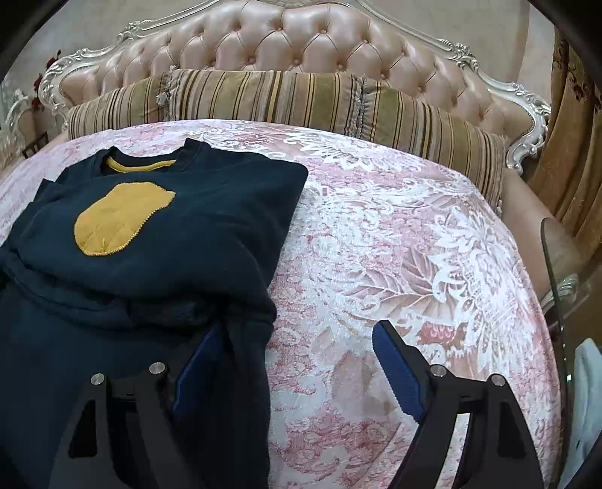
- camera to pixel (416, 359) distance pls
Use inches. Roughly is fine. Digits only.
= 3
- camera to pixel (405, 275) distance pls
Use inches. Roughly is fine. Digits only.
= 6
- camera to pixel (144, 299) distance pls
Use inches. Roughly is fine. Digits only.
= 4
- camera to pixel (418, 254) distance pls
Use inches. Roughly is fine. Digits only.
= 7
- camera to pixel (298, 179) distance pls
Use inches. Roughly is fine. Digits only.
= 7
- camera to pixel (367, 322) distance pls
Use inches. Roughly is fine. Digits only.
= 5
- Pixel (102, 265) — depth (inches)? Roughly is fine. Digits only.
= 4
